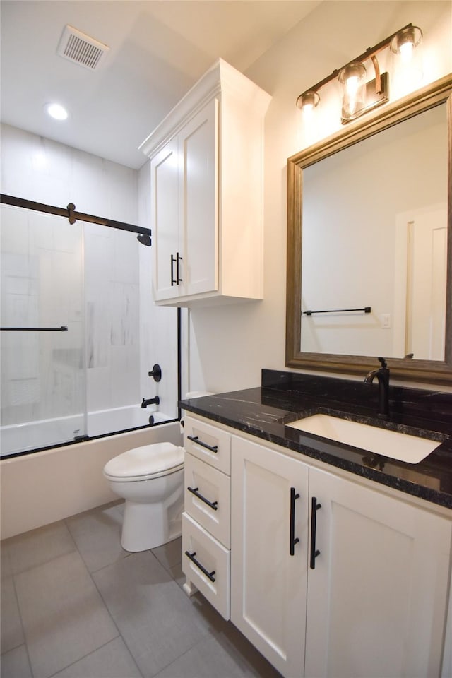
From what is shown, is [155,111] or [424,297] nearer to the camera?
[424,297]

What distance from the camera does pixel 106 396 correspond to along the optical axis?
2773 millimetres

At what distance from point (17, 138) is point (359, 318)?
2.79 meters

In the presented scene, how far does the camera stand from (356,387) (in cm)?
125

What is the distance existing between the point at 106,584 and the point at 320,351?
58.4 inches

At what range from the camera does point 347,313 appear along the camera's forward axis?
1312 millimetres

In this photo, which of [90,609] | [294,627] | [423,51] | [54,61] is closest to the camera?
[294,627]

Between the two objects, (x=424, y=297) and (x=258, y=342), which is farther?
(x=258, y=342)

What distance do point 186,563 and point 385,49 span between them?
2244mm

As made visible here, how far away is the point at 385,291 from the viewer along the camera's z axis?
1.19m

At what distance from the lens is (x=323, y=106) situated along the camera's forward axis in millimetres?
1375

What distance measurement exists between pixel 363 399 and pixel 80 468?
182 centimetres

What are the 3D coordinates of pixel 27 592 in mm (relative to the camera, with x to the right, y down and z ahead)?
(-903, 1154, 1375)

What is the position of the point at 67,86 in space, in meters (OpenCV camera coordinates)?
(-0.99, -1.58, 1.89)

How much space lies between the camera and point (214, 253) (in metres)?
1.46

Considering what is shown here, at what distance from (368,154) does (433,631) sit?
1488 mm

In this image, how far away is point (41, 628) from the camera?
47.5 inches

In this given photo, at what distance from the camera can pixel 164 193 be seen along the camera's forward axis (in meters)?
1.83

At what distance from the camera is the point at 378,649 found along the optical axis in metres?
0.69

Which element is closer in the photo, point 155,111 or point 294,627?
point 294,627

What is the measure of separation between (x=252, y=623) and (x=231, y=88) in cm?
220

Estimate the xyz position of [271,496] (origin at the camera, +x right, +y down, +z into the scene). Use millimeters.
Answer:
(141, 486, 933)

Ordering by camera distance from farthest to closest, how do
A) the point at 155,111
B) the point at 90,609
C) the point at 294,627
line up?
the point at 155,111
the point at 90,609
the point at 294,627
